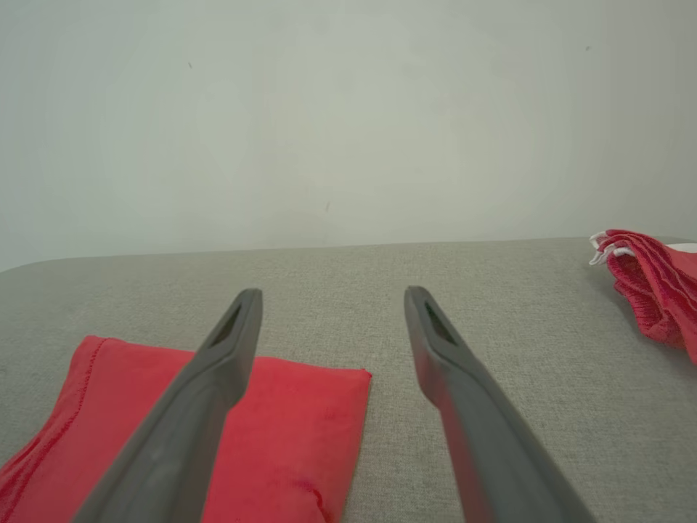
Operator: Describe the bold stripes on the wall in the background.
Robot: No stripes; the wall is plain with a few small marks.
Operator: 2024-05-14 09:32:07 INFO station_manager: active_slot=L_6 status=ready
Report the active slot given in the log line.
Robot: The active slot is L_6.
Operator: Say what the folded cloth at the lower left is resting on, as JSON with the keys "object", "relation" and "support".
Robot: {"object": "folded cloth", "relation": "on", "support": "grey textured surface"}
Operator: Which is further into the scene, point (166,39) or point (337,457)?
Robot: point (166,39)
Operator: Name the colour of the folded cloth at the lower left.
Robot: Bright red
Operator: Which lies at a shorter distance from the camera: point (482,70) or the garment near (295,428)?
Robot: garment near (295,428)
